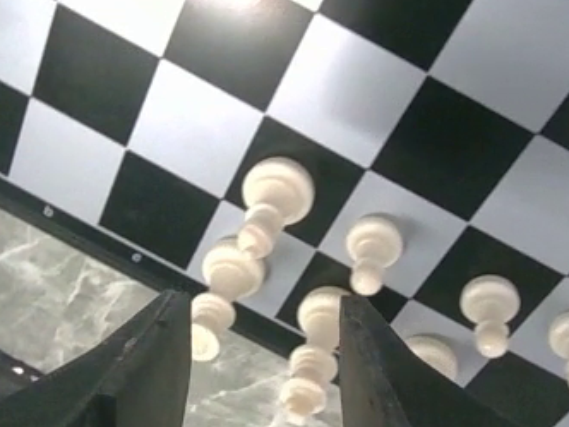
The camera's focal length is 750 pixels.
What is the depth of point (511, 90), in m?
0.183
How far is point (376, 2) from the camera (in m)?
0.179
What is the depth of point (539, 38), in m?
0.175
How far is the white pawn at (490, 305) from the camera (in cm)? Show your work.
Real size ≈ 2.0 cm
Edge pixels: (478, 278), (507, 342)
Size in pixels = sqrt((507 - 478)^2 + (342 - 278)^2) = 70 px
Distance = focal length * real size / size in pixels = 750 * 2.0 / 70 = 21.4 cm
